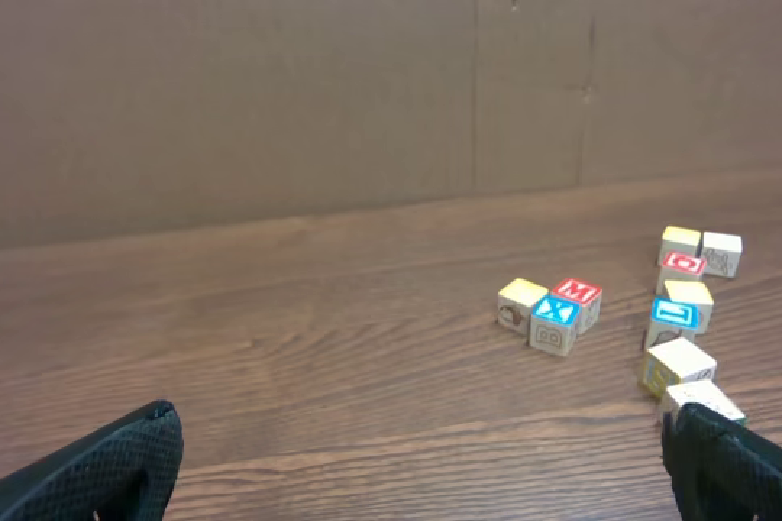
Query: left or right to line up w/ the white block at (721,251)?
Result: right
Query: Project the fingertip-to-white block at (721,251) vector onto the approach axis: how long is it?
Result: about 31.4 cm
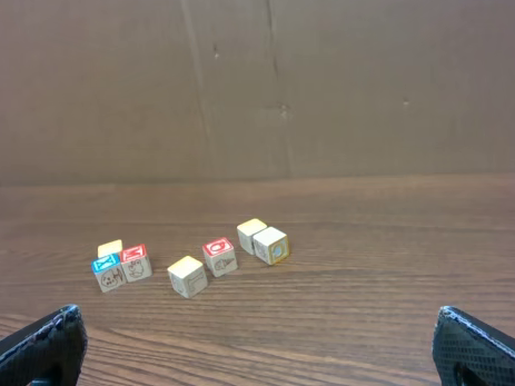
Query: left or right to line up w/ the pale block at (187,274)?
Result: left
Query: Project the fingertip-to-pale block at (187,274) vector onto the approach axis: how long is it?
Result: about 24.5 cm
